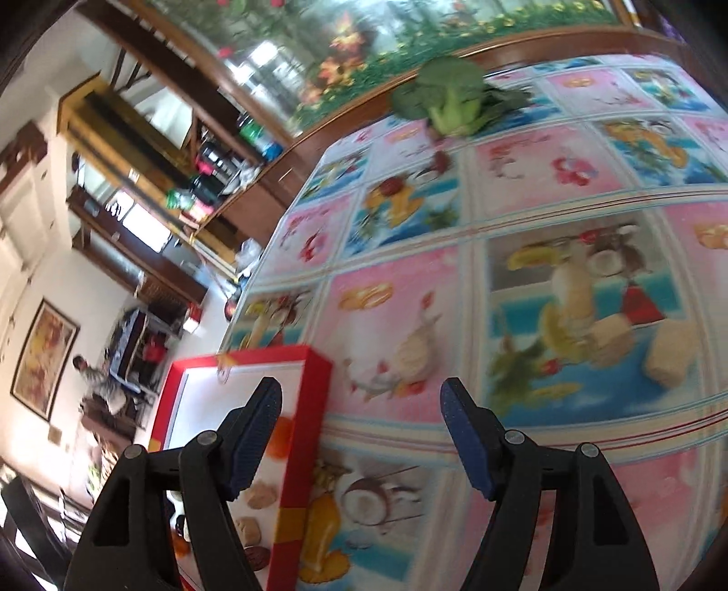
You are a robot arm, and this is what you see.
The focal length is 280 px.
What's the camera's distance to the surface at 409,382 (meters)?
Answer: About 0.163 m.
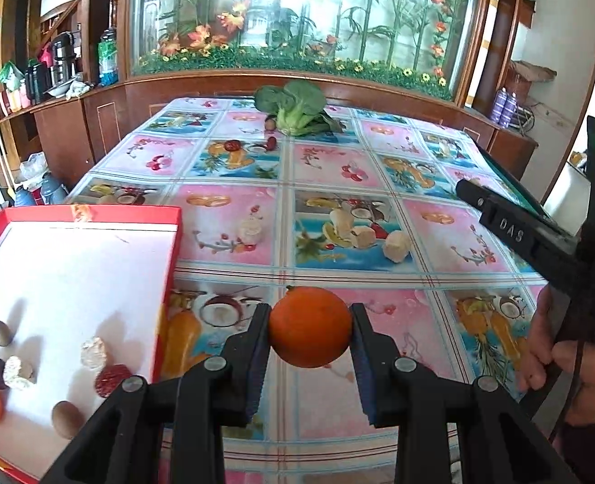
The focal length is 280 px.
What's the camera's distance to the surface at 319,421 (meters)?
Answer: About 0.152 m.
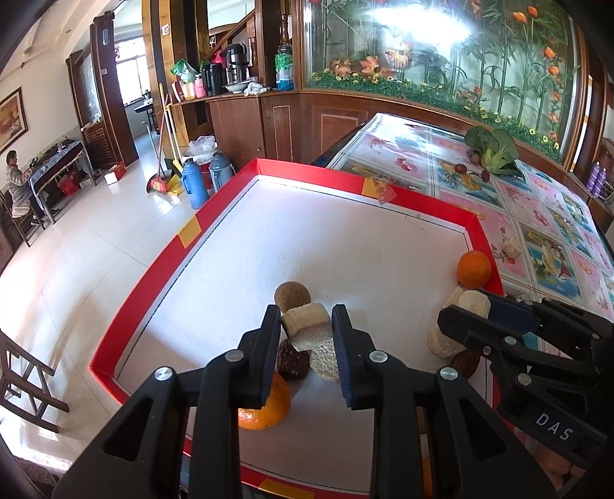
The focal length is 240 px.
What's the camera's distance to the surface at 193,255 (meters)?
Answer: About 0.186 m.
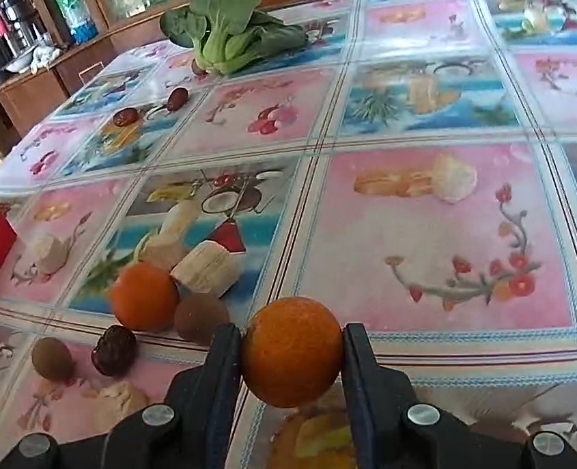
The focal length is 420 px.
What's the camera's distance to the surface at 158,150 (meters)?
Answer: About 0.350 m.
